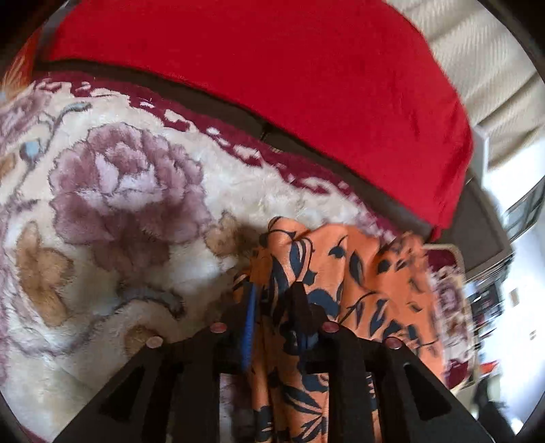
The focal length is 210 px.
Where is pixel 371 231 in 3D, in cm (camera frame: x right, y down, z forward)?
(14.1, 0.1, 27.2)

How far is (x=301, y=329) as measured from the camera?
77 mm

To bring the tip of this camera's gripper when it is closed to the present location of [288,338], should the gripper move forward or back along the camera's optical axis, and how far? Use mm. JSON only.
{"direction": "back", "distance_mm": 35}

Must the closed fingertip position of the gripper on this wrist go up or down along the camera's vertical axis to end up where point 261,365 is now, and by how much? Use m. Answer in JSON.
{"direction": "down", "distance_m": 0.040}

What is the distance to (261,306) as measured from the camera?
11.2 centimetres

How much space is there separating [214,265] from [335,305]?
0.089 meters

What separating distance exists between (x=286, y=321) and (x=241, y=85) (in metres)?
0.303

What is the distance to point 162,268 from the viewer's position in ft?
0.395

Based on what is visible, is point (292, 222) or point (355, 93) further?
point (355, 93)

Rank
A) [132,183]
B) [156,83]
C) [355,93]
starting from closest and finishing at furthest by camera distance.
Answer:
[132,183]
[156,83]
[355,93]

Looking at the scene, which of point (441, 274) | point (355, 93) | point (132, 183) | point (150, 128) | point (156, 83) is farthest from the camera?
point (441, 274)

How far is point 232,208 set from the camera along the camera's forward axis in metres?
0.180

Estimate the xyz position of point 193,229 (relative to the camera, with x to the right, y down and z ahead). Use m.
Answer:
(-0.058, -0.001, 0.148)

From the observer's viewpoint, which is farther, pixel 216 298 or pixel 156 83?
pixel 156 83

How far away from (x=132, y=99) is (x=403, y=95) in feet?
1.593

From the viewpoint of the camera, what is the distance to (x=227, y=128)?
25.0 centimetres

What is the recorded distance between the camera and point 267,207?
0.672 ft

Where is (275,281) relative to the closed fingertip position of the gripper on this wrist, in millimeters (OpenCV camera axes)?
(2, -7, -19)

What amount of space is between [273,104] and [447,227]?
69.5cm

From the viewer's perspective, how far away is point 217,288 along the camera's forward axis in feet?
0.460

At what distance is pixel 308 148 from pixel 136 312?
1.072 feet

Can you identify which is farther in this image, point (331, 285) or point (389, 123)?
point (389, 123)

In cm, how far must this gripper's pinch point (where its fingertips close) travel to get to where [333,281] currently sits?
4.1

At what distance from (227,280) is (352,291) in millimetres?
90

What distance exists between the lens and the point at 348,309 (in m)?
0.124

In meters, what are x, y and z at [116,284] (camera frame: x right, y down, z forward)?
(-0.091, 0.031, 0.094)

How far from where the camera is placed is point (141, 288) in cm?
10.5
